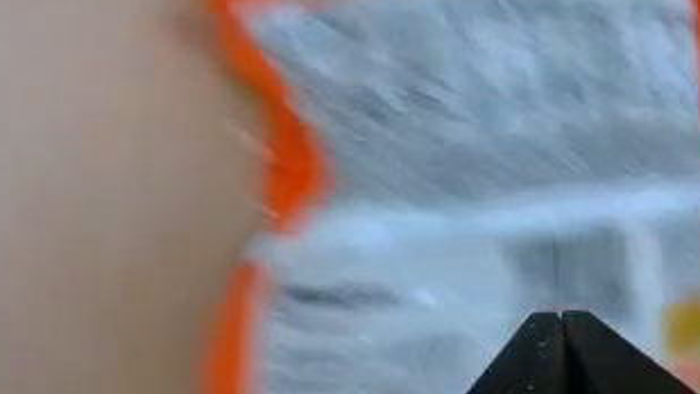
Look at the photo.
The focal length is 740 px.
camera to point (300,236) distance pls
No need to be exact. Approx. 163 mm.
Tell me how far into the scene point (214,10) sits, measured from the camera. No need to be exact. Approx. 174 mm.
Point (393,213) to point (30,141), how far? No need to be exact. Approx. 75 mm.
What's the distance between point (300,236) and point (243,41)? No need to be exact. Approx. 45 mm.
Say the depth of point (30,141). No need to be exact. Approx. 163 mm.
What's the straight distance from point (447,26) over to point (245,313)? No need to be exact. Approx. 80 mm.
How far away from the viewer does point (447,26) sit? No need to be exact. Approx. 173 mm.
